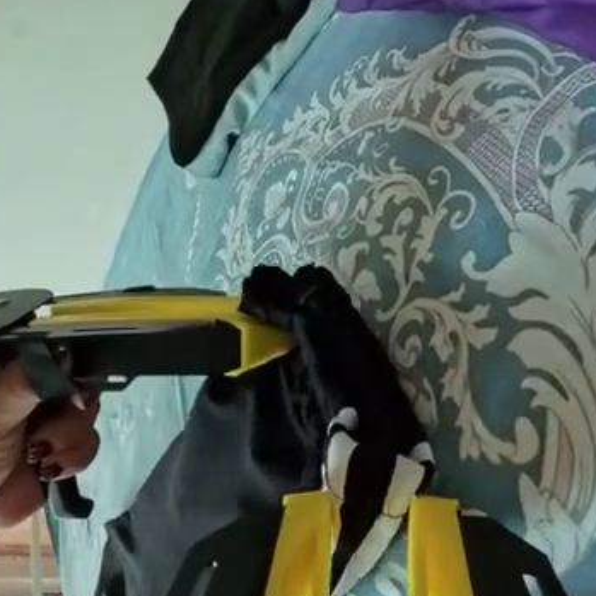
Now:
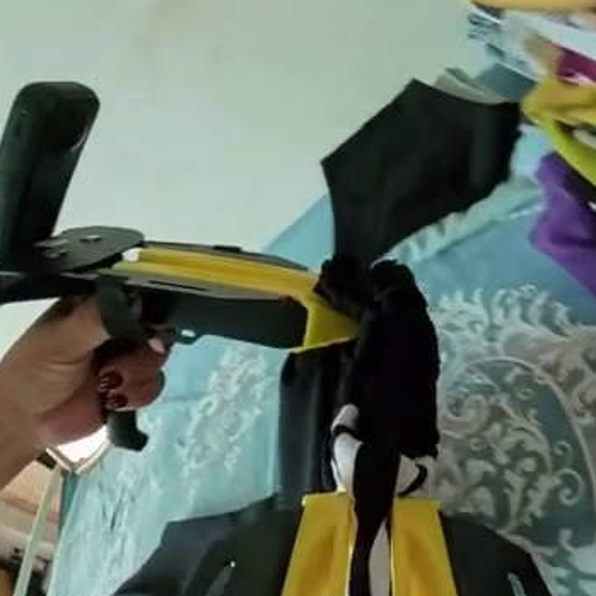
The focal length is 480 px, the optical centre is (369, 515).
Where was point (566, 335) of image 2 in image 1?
[408, 72]
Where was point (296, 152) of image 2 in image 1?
[128, 87]
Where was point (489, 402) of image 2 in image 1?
[347, 183]
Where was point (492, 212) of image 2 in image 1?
[313, 25]
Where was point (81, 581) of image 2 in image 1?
[77, 593]
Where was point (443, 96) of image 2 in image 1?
out of view
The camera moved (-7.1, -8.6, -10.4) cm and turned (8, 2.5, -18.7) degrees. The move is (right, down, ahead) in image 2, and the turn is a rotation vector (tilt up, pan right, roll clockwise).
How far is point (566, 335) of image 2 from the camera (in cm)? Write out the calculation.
Same point in image 1: (408, 72)
Lens distortion: too large to triangulate
Depth ≈ 40.0 cm
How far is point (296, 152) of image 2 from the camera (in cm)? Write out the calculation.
Same point in image 1: (128, 87)
Lens distortion: too large to triangulate
Depth ≈ 88.9 cm
